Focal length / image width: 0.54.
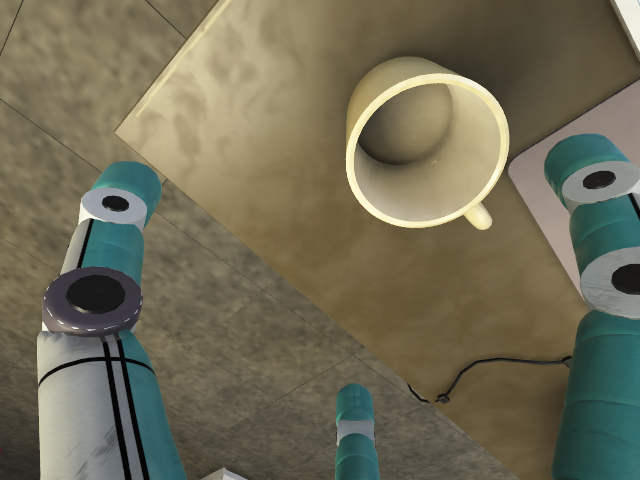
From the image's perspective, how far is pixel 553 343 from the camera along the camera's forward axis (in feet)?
1.244

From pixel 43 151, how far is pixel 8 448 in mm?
2107

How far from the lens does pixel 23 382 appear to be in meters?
1.746

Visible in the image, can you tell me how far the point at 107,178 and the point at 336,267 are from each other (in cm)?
25.9

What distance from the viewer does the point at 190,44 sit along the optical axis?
0.781 feet

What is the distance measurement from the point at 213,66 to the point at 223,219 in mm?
122

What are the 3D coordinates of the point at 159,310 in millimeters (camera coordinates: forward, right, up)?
(1430, -644, -283)

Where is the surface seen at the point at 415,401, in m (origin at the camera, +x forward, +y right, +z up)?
(1.689, 0.453, -0.765)

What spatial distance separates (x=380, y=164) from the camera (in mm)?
267

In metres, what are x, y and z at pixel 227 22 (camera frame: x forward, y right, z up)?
(0.230, -0.060, 0.141)

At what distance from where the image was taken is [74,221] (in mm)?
1212

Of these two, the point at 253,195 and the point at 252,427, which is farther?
the point at 252,427

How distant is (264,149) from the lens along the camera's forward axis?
0.276 m

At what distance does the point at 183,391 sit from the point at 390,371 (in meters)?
0.997

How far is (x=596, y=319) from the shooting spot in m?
0.056

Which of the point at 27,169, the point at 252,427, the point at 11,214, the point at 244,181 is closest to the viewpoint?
the point at 244,181

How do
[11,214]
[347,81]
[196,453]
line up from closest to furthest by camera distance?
[347,81], [11,214], [196,453]

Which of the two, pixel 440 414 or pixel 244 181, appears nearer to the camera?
pixel 244 181

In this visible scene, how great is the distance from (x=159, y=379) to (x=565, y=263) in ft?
5.892

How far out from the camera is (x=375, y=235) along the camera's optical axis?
31.5cm

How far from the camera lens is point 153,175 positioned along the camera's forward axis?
0.099m

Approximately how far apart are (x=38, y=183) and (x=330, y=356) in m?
1.232

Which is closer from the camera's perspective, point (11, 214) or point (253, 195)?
point (253, 195)
